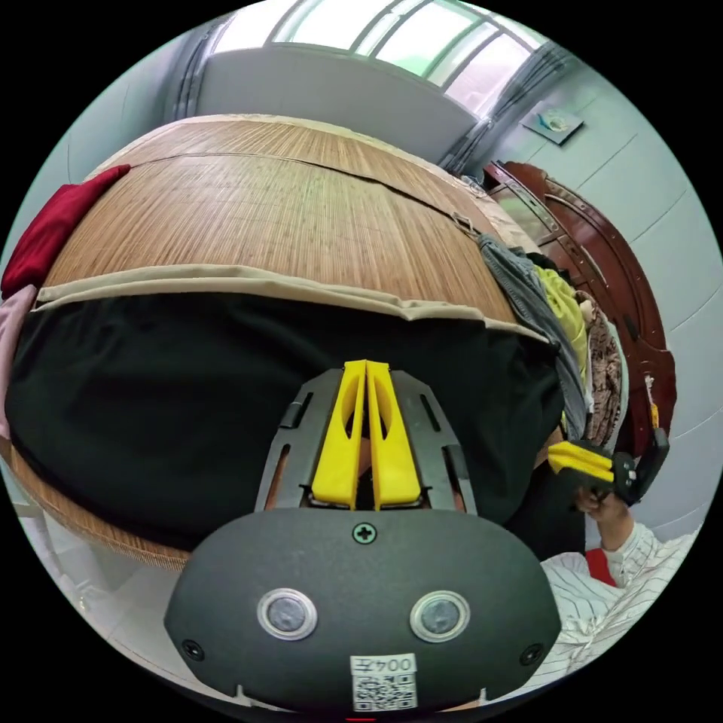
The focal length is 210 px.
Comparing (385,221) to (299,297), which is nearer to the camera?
(299,297)

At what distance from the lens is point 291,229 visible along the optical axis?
293 mm

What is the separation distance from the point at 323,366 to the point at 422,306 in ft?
0.599

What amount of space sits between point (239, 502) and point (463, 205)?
1.289 metres

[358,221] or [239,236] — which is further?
[358,221]

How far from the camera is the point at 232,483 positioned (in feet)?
0.447

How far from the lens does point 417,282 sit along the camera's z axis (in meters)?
0.369

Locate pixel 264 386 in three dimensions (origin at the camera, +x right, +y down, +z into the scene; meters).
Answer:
(-0.091, 0.016, 0.178)

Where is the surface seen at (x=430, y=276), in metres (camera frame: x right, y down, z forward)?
(0.132, -0.188, 0.397)

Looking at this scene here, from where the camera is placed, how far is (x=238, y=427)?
15.6 centimetres

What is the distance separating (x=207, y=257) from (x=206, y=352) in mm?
159

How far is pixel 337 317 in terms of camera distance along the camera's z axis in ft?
0.778

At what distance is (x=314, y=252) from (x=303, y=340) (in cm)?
17.2

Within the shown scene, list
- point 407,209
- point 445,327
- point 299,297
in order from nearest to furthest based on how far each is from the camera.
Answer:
point 299,297, point 445,327, point 407,209

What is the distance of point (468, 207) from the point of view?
0.845m

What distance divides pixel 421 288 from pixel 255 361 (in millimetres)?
310

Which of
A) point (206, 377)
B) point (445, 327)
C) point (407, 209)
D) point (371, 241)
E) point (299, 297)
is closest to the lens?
point (206, 377)

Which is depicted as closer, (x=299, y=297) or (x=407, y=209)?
(x=299, y=297)

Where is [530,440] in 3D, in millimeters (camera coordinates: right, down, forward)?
(279, 123, 281)

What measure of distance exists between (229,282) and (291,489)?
0.717ft

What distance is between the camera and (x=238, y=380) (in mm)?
169

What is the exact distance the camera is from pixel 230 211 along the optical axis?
0.841 feet

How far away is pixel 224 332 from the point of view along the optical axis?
0.179 m
